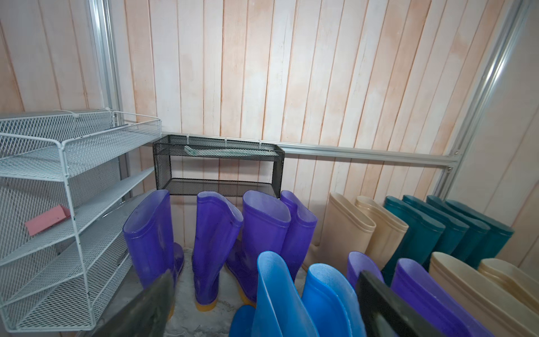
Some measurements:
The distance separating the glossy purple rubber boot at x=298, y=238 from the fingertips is 0.35m.
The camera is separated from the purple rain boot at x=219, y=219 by 0.46m.
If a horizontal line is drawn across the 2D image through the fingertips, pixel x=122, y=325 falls below it.
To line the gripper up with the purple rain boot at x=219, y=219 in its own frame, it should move 0.11m left and 0.22m down.
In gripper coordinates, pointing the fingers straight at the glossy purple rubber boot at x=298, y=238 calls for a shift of 0.08m right and 0.23m down.
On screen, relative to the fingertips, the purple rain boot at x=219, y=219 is higher.
